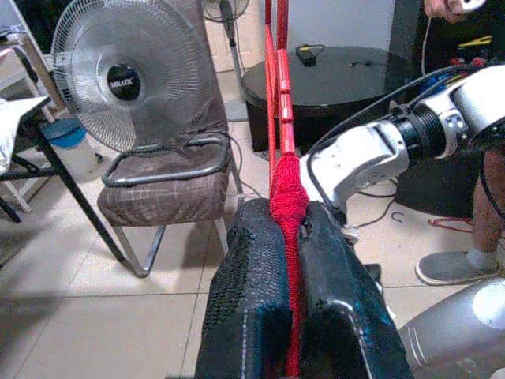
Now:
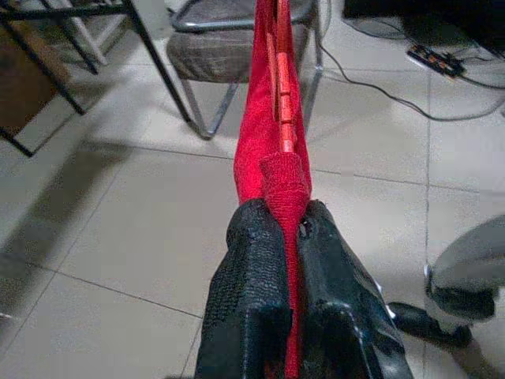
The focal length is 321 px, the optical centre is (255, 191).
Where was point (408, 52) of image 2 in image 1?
hidden
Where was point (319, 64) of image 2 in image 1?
[240, 192]
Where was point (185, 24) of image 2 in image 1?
[116, 180]
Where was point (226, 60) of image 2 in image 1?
[157, 207]
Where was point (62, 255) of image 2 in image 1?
out of view
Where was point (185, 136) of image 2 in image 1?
[120, 277]
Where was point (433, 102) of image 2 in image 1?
hidden
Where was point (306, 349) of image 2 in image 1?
on the gripper
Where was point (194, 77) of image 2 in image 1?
[126, 224]
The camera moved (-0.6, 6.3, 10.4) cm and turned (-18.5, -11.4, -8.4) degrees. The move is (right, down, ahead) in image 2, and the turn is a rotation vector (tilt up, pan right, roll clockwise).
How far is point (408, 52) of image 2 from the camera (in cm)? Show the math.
In image 1: hidden, so can't triangulate
Depth ≈ 123.9 cm
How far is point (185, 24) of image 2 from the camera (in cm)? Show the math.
In image 1: (116, 180)
Lens distortion: small
Without the rotation = (116, 180) rotated by (18.5, 11.4, 8.4) degrees = (190, 59)
Shift in y = 59 − 24 = 35 px
Pixels from centre = 59 − 191 = -132 px
Depth = (focal length × move down − pixels from centre × move ahead) / shift = (321 × 6.3 − (-132) × 10.4) / 35 = (2022.3 − (-1372.8)) / 35 = 3395.1 / 35 = 97.0 cm
